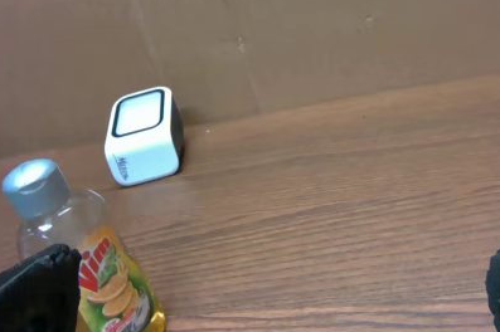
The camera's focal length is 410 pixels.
- Q: lateral offset of the bottle at pixel [62, 213] from the end effector's fingertips. Measure in mm.
= left 146
- Tell me how much farther the gripper must advance to line up with the bottle at pixel [62, 213]. Measure in mm. Leave out the unit.
= 135
